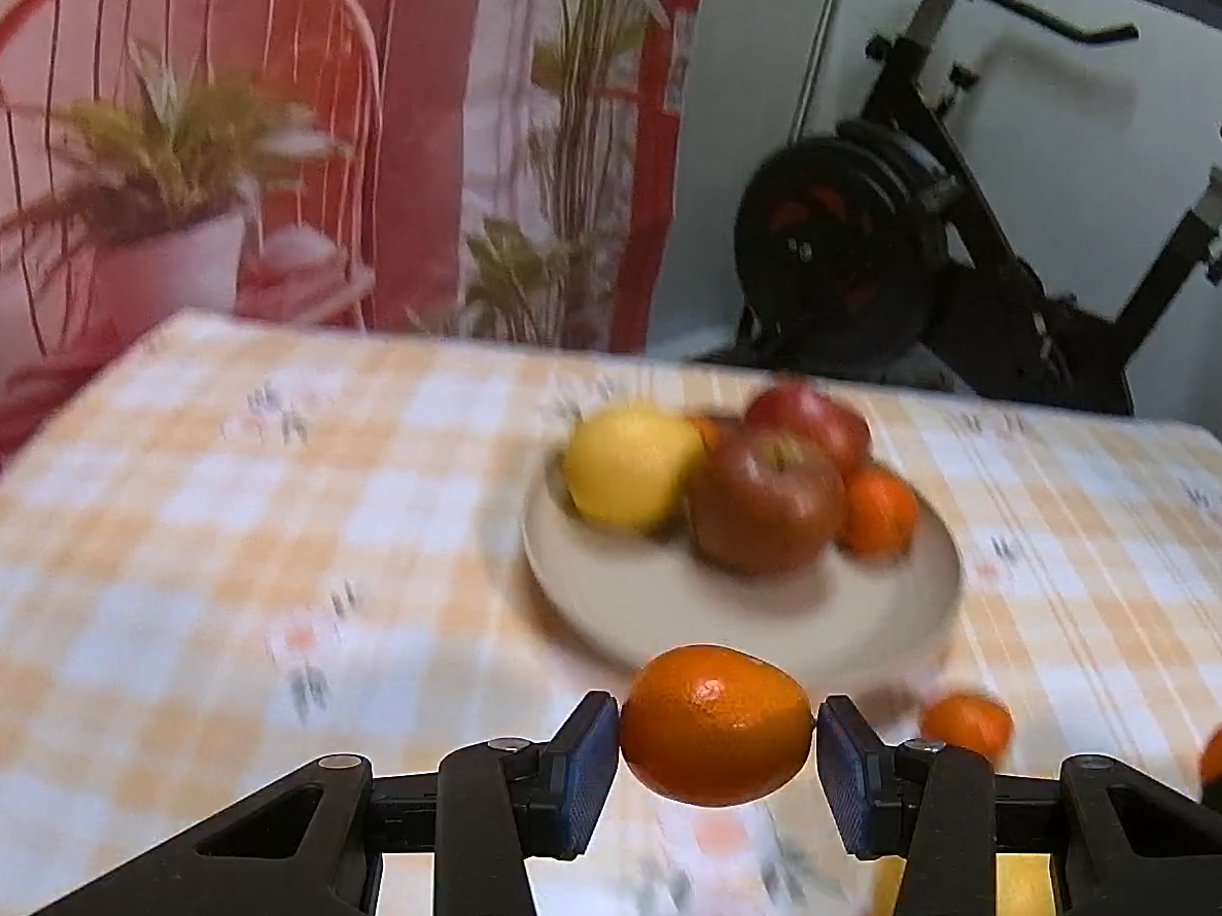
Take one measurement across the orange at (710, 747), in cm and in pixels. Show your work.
Actual size ~ 3.2 cm
Edges: (691, 805), (742, 653)
Apparent size = sqrt((742 - 691)**2 + (805 - 653)**2) = 160 px
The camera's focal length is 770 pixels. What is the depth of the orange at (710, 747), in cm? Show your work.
Distance = focal length * actual size / apparent size = 770 * 3.2 / 160 = 15.4 cm
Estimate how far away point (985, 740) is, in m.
0.257
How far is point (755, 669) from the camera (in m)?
0.150
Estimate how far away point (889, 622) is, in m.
0.330
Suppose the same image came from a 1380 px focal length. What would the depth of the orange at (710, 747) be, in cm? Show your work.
Distance = focal length * actual size / apparent size = 1380 * 3.2 / 160 = 27.6 cm
